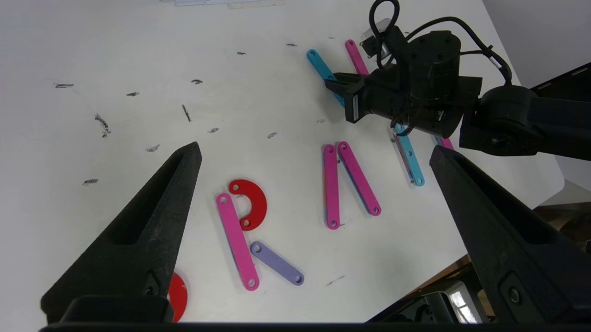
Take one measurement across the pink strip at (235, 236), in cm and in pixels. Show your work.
Real size ≈ 13.1 cm
Opposite edges: (221, 193), (253, 290)
Size in the image = √((253 − 221)² + (290 − 193)²) = 102 px
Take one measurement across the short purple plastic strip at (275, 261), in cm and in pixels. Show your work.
Real size ≈ 9.0 cm
Opposite edges: (251, 244), (302, 282)
Size in the image = √((302 − 251)² + (282 − 244)²) = 64 px
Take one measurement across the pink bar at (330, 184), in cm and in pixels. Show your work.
Real size ≈ 12.9 cm
Opposite edges: (329, 144), (333, 229)
Size in the image = √((333 − 329)² + (229 − 144)²) = 85 px
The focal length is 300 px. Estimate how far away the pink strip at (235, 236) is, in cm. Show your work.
Depth = focal length × real size ÷ size in the image = 300 × 13.1 ÷ 102 = 38.5 cm
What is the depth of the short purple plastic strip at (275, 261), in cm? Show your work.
Depth = focal length × real size ÷ size in the image = 300 × 9.0 ÷ 64 = 42.2 cm
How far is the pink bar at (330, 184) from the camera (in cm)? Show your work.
Depth = focal length × real size ÷ size in the image = 300 × 12.9 ÷ 85 = 45.5 cm
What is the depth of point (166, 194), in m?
0.090
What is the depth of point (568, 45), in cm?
70.5
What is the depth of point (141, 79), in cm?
40.0
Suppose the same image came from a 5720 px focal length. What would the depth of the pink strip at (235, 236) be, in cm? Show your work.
Depth = focal length × real size ÷ size in the image = 5720 × 13.1 ÷ 102 = 734.6 cm
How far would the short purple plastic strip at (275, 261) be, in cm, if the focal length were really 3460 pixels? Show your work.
Depth = focal length × real size ÷ size in the image = 3460 × 9.0 ÷ 64 = 486.6 cm
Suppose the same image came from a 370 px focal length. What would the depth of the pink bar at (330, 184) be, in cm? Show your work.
Depth = focal length × real size ÷ size in the image = 370 × 12.9 ÷ 85 = 56.2 cm
